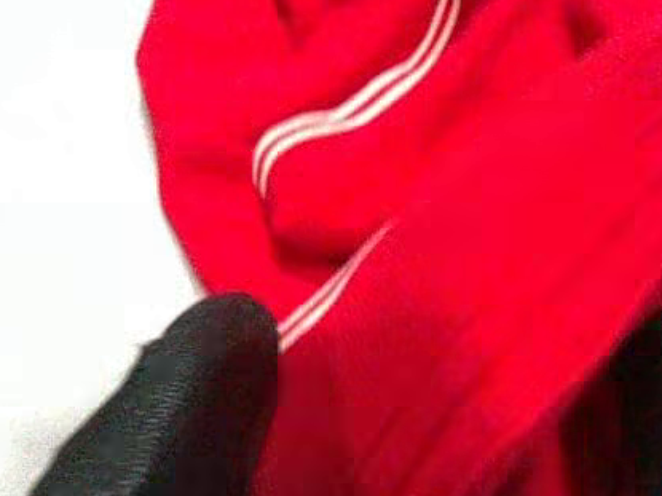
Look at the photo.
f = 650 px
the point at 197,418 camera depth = 70 mm
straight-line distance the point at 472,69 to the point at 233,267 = 63 mm
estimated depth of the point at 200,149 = 159 mm
